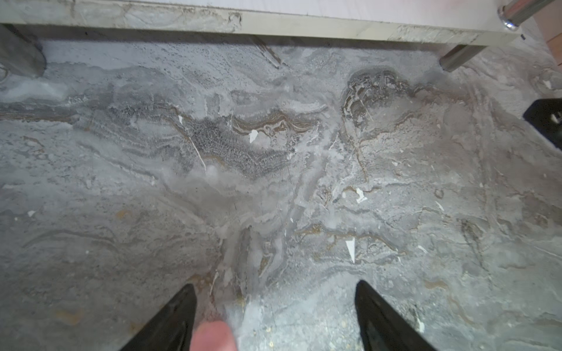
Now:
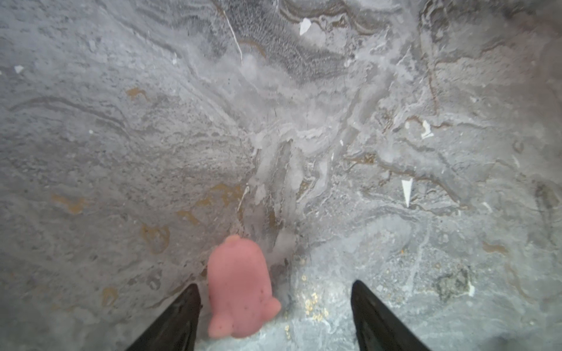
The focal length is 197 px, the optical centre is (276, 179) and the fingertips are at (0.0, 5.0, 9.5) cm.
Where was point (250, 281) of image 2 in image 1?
out of view
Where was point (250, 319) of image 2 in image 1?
out of view
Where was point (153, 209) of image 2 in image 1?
[139, 307]
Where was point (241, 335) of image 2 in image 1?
out of view
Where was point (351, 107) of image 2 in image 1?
[296, 190]
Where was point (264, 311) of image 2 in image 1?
out of view
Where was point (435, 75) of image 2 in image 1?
[361, 151]
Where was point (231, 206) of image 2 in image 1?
[204, 292]
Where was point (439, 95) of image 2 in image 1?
[366, 166]
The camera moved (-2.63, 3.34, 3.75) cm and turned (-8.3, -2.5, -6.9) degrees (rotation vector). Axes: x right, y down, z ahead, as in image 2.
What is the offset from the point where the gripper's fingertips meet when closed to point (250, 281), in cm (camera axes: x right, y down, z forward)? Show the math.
In image 1: out of view, so can't triangulate
Depth ≈ 9.3 cm
Right of the camera ≈ -1.2 cm
Down from the camera ≈ 4.5 cm
From the fingertips = (right, down, depth) − fingertips = (-1.2, 4.5, 9.3) − (0.0, 5.0, 9.5) = (-1.2, -0.5, -0.2) cm
Between the fingers? yes
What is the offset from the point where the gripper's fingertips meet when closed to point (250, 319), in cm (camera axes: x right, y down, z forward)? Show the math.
In image 1: out of view, so can't triangulate
Depth ≈ 9.2 cm
Right of the camera ≈ -1.2 cm
Down from the camera ≈ 6.1 cm
From the fingertips = (right, down, depth) − fingertips = (-1.2, 6.1, 9.2) − (0.0, 5.0, 9.5) = (-1.2, 1.1, -0.3) cm
Between the fingers? yes
